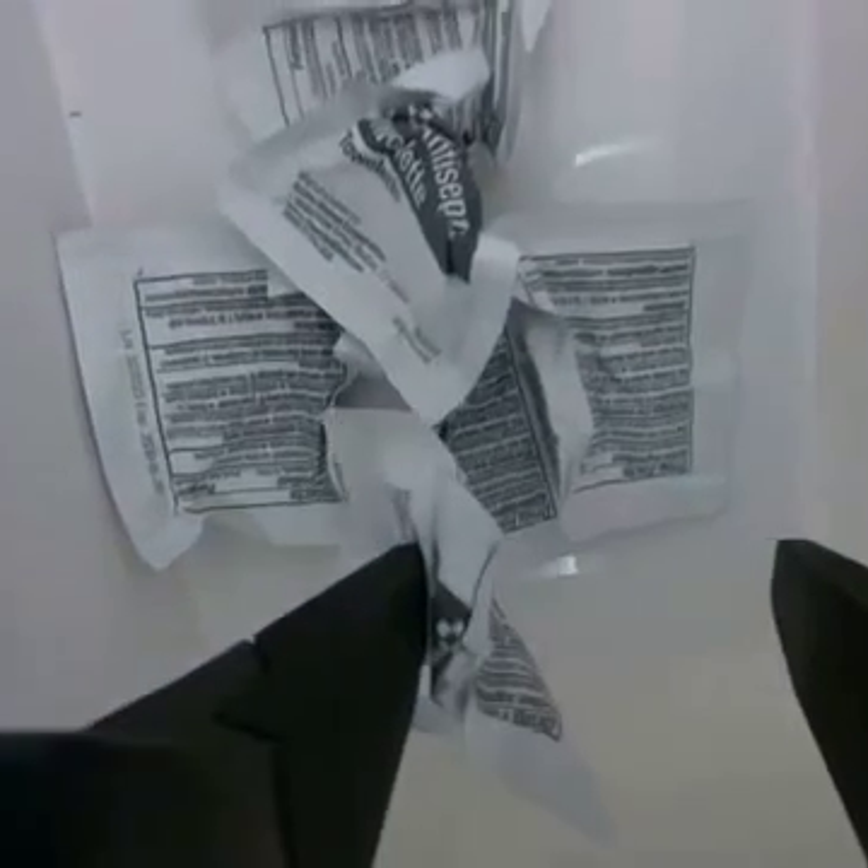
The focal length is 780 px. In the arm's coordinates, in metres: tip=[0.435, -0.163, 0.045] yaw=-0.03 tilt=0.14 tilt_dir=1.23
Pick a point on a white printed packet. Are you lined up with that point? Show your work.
White printed packet: at (215, 374)
Where the gripper would land: (569, 497)
Offset right in the image ~ -0.061 m
Offset up in the image ~ 0.023 m
Image right, in the arm's axes = (cos(yaw), sin(yaw)) = (cos(-0.03), sin(-0.03)) = (1.000, -0.030)
Image up, in the arm's axes = (-sin(yaw), cos(yaw)) = (0.030, 1.000)
Move = offset right * image right + offset up * image up = -0.061 * (1.000, -0.030) + 0.023 * (0.030, 1.000) = (-0.060, 0.025) m
Goal = tip + move = (0.435, -0.163) + (-0.060, 0.025) = (0.375, -0.138) m
Length of the move = sqrt((-0.060)**2 + 0.025**2) = 0.065 m
Lined up (within 0.02 m)? 0.065 >= 0.02, so no
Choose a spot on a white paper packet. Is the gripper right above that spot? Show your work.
White paper packet: at (329, 44)
Where the gripper would land: (569, 497)
Offset right in the image ~ -0.039 m
Offset up in the image ~ 0.075 m
Image right, in the arm's axes = (cos(yaw), sin(yaw)) = (cos(-0.03), sin(-0.03)) = (1.000, -0.030)
Image up, in the arm's axes = (-sin(yaw), cos(yaw)) = (0.030, 1.000)
Move = offset right * image right + offset up * image up = -0.039 * (1.000, -0.030) + 0.075 * (0.030, 1.000) = (-0.037, 0.076) m
Goal = tip + move = (0.435, -0.163) + (-0.037, 0.076) = (0.398, -0.087) m
Length of the move = sqrt((-0.037)**2 + 0.076**2) = 0.085 m
Lined up (within 0.02 m)? 0.085 >= 0.02, so no
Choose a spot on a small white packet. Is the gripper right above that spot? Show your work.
Small white packet: at (350, 196)
Where the gripper would land: (569, 497)
Offset right in the image ~ -0.035 m
Offset up in the image ~ 0.051 m
Image right, in the arm's axes = (cos(yaw), sin(yaw)) = (cos(-0.03), sin(-0.03)) = (1.000, -0.030)
Image up, in the arm's axes = (-sin(yaw), cos(yaw)) = (0.030, 1.000)
Move = offset right * image right + offset up * image up = -0.035 * (1.000, -0.030) + 0.051 * (0.030, 1.000) = (-0.033, 0.052) m
Goal = tip + move = (0.435, -0.163) + (-0.033, 0.052) = (0.402, -0.111) m
Length of the move = sqrt((-0.033)**2 + 0.052**2) = 0.062 m
Lined up (within 0.02 m)? 0.062 >= 0.02, so no
